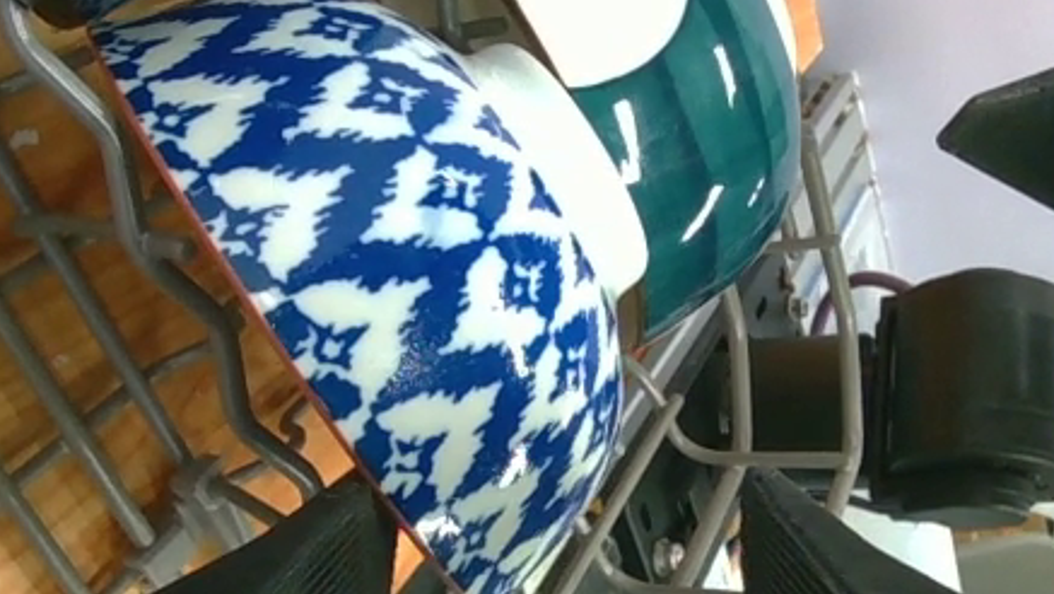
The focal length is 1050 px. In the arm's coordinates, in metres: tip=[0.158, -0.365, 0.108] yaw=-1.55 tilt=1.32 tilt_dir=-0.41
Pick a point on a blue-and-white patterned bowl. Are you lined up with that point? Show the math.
Blue-and-white patterned bowl: pixel (334, 143)
Spot straight below the gripper: (143, 494)
Gap right in the picture ≈ -0.041 m, after correcting for the viewing angle (in raw pixels, the point is right of the landing spot)
Gap up in the picture ≈ 0.038 m
Picture right, in the arm's axes = (cos(yaw), sin(yaw)) = (cos(-1.55), sin(-1.55)) = (0.021, -1.000)
Picture up, in the arm's axes = (-sin(yaw), cos(yaw)) = (1.000, 0.021)
Move = gap right * picture right + gap up * picture up = -0.041 * (0.021, -1.000) + 0.038 * (1.000, 0.021) = (0.037, 0.042) m
Target = tip + move = (0.158, -0.365) + (0.037, 0.042) = (0.195, -0.323) m
Distance to move = sqrt(0.037^2 + 0.042^2) = 0.056 m
Lined up (within 0.02 m)? 0.056 >= 0.02, so no
